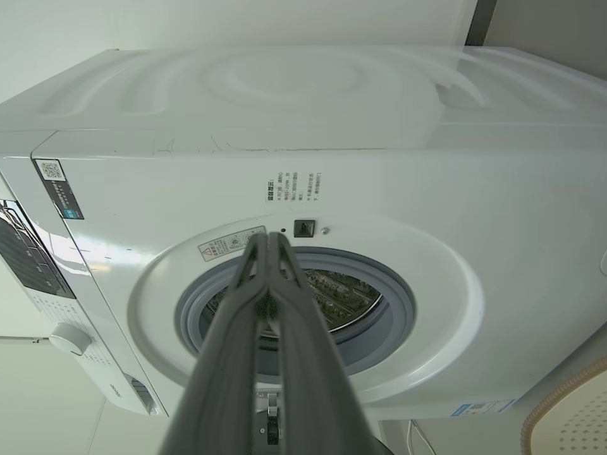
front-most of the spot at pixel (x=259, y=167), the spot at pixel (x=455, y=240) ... The spot at pixel (x=259, y=167).
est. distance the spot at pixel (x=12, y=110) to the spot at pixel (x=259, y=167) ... 296 mm.
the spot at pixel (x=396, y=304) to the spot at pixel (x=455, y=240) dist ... 133 mm.
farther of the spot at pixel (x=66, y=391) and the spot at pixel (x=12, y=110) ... The spot at pixel (x=66, y=391).
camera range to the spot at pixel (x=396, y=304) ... 435 mm.
